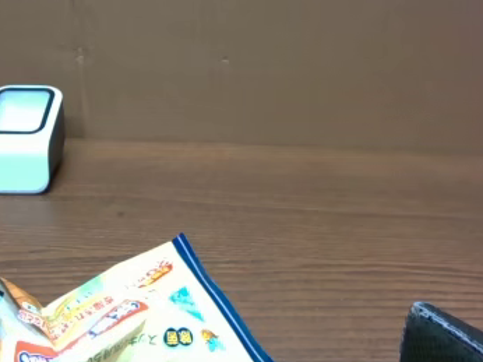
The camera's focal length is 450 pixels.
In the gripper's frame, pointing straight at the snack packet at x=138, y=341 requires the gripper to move down.
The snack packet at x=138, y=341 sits 0.190 metres from the gripper's fingertips.
